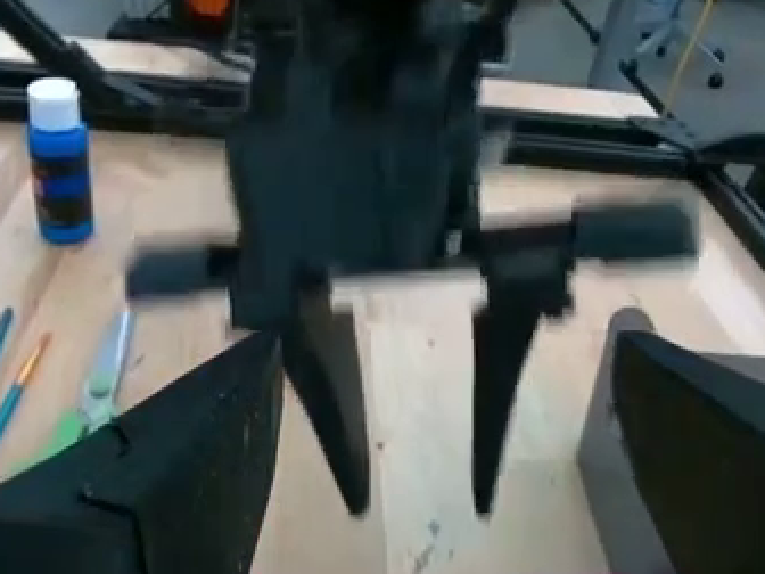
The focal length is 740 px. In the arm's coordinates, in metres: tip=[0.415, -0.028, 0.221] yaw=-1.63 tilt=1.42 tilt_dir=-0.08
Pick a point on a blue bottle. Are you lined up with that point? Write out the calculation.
Blue bottle: pixel (55, 117)
Going straight down, the gripper lands: below the image
Offset right in the image ~ -0.181 m
Offset up in the image ~ 0.307 m
Image right, in the arm's axes = (cos(yaw), sin(yaw)) = (cos(-1.63), sin(-1.63)) = (-0.059, -0.998)
Image up, in the arm's axes = (-sin(yaw), cos(yaw)) = (0.998, -0.059)
Move = offset right * image right + offset up * image up = -0.181 * (-0.059, -0.998) + 0.307 * (0.998, -0.059) = (0.317, 0.163) m
New position = tip + move = (0.415, -0.028) + (0.317, 0.163) = (0.732, 0.135) m
Distance to move = sqrt(0.317**2 + 0.163**2) = 0.356 m
Lined up (within 0.02 m)? 0.356 >= 0.02, so no
